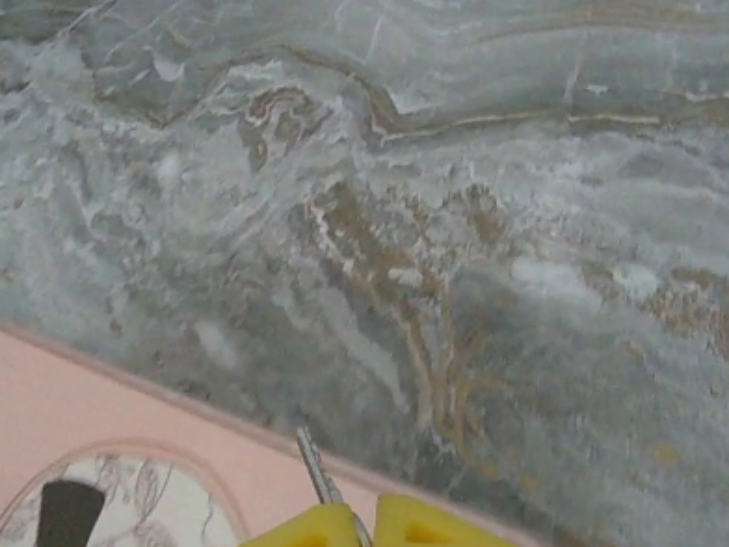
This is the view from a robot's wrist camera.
farther from camera: the surface at (41, 43) than the surface at (398, 129)?
A. No
B. Yes
B. Yes
Give me the depth of the surface at (477, 425).
A. 0.535 metres
B. 0.148 metres
C. 0.281 metres
D. 0.078 metres
C. 0.281 metres
depth from camera for the surface at (95, 280)
A. 0.751 metres
B. 1.456 metres
C. 0.387 metres
D. 0.200 metres
C. 0.387 metres
